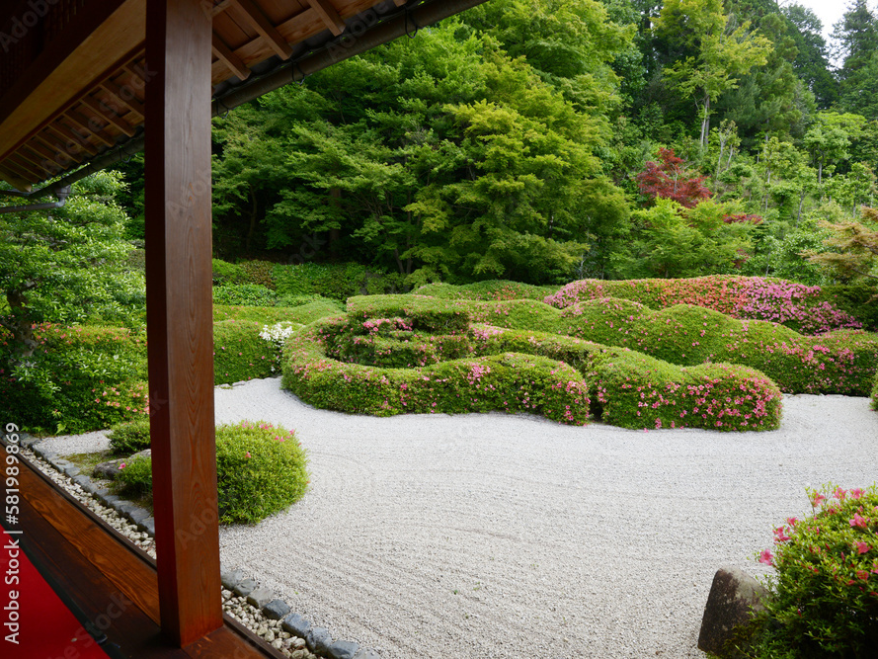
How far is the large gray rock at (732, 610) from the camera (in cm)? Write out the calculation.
Endpoints: (744, 572), (717, 654)
Actual size ≈ 35.5 cm
Size in the image = √((744 - 717)² + (654 - 572)²) = 86 px
Focal length ≈ 460 px
Depth = focal length · actual size / size in the image = 460 · 35.5 / 86 = 189.9 cm
